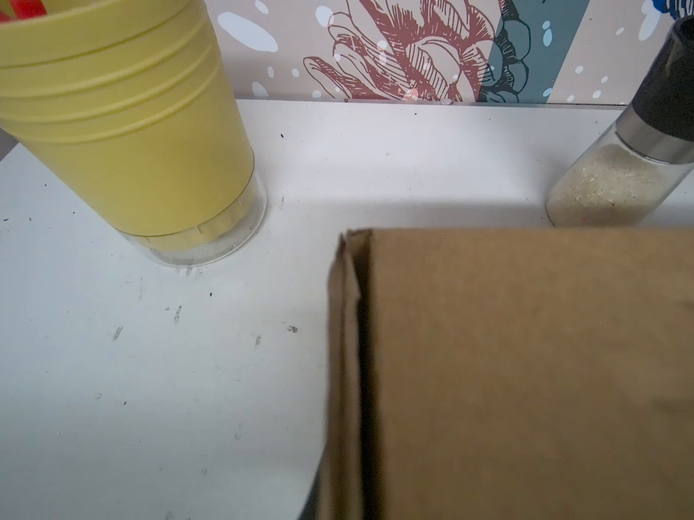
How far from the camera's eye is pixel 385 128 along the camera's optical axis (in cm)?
31.3

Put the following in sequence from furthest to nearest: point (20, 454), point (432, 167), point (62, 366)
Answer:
point (432, 167) → point (62, 366) → point (20, 454)

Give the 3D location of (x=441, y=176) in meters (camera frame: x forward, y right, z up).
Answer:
(0.276, 0.091, 0.075)

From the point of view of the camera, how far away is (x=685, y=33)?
0.151 m

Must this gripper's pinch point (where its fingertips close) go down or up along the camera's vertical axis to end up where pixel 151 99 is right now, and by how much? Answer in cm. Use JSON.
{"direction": "up", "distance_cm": 11.8}

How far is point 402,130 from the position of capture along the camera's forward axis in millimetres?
312

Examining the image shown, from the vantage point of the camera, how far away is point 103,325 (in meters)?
0.212

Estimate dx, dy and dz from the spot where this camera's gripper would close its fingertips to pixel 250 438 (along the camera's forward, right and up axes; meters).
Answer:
(0.079, -0.058, -0.048)

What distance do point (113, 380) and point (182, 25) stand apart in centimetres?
19.7

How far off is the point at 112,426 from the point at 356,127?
305mm

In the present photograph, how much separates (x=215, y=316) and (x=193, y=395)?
4.8 centimetres

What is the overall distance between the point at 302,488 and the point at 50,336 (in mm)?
199

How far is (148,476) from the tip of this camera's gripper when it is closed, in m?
0.146

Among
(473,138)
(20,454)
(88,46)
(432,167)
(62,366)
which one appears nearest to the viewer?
(88,46)

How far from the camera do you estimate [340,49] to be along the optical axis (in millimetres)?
338

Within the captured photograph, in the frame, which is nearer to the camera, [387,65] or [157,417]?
[157,417]

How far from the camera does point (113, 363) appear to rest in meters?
0.198

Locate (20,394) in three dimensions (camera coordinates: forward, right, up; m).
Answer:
(0.191, -0.205, -0.079)

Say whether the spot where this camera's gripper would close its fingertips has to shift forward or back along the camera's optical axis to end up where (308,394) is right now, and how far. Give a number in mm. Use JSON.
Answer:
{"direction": "forward", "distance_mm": 90}

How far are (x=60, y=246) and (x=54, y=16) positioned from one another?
8.33 inches

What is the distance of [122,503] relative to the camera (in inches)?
6.36

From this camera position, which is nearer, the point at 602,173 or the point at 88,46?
the point at 88,46

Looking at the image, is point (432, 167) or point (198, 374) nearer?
point (198, 374)

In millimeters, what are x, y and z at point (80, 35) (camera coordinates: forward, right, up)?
(107, -97, 76)

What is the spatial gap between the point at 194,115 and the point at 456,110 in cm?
28.4

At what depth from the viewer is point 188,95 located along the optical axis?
146 mm

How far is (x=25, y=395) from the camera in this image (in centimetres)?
19.0
